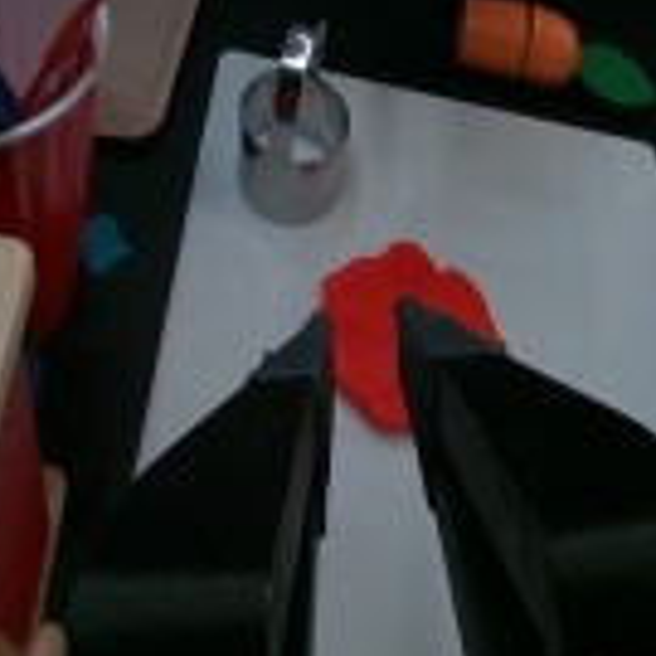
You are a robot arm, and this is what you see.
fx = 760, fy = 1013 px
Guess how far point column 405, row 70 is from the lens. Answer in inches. 17.7 inches.
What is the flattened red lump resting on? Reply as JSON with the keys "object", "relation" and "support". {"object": "flattened red lump", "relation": "on", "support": "white board"}
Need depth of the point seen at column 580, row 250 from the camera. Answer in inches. 15.6 inches.
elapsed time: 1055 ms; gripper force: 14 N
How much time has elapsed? The elapsed time is 1055 ms.
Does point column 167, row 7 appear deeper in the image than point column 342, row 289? Yes.
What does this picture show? Two dark gripper fingers reach over a flattened red lump on a white surface, with a round metal object, a red cup and an orange toy-like item with a green leaf shape nearby.
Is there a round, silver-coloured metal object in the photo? Yes, there is one.
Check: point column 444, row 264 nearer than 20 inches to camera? Yes.
